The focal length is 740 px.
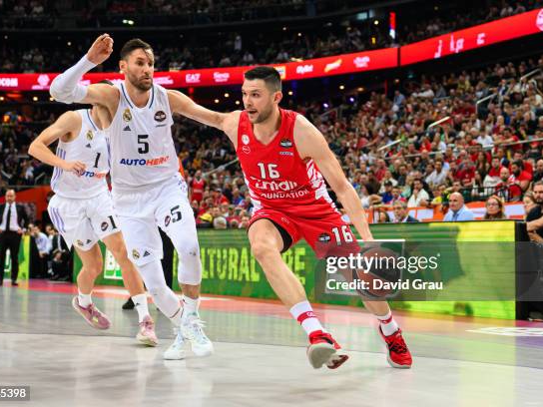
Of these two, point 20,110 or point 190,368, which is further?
point 20,110

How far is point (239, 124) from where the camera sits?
16.9ft

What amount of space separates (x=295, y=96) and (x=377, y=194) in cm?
2492

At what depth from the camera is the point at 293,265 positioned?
1173 cm

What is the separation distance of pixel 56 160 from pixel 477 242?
5.22 m

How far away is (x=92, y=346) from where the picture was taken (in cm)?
600

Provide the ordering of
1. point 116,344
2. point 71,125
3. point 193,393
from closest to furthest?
point 193,393
point 116,344
point 71,125

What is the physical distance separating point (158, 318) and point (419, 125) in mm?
14581

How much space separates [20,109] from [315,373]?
42130 mm

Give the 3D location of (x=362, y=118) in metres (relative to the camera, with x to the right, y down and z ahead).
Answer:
(3.29, -3.08, 26.76)

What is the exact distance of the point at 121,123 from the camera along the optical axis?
18.3 feet

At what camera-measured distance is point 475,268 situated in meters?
9.16

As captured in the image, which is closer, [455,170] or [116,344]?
[116,344]

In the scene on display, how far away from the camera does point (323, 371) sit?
4854 mm

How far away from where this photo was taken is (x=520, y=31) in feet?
81.5

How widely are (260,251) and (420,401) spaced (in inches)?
57.7

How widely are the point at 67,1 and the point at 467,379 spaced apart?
140ft

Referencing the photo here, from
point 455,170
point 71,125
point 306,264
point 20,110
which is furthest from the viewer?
point 20,110

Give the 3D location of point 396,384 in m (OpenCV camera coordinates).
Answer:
(0.73, 1.05, 4.32)

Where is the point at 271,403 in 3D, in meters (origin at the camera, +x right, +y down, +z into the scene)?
(0.00, 1.02, 3.77)

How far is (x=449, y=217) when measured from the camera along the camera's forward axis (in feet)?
34.3

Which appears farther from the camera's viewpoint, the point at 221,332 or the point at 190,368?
the point at 221,332

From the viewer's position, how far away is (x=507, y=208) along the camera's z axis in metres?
12.4
